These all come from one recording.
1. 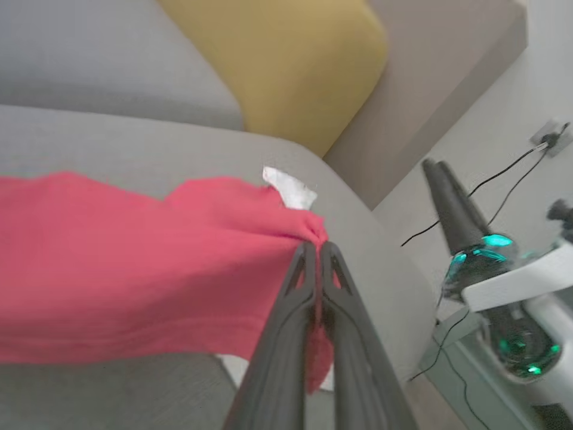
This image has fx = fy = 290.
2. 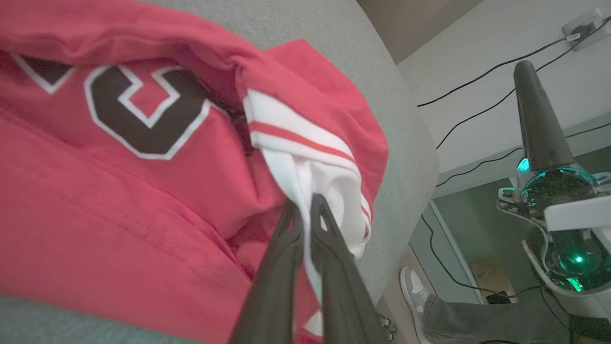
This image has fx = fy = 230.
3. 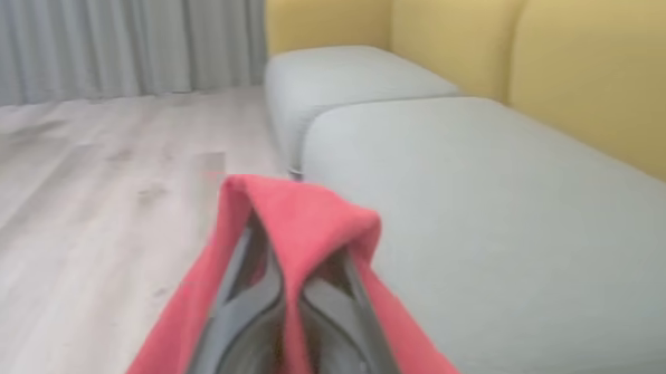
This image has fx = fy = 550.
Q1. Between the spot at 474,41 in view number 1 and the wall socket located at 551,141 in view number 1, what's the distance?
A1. 36.2 centimetres

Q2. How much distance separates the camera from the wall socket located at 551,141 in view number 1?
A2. 73.1 centimetres

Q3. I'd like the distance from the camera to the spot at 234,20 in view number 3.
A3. 351.2 centimetres

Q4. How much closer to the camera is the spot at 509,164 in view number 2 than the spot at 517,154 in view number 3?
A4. 35.4 centimetres

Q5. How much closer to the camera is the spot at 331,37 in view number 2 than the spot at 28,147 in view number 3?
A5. 217.2 centimetres

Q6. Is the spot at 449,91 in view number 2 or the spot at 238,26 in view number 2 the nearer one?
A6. the spot at 238,26 in view number 2

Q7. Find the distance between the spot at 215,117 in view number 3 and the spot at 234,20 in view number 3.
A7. 94.3 centimetres

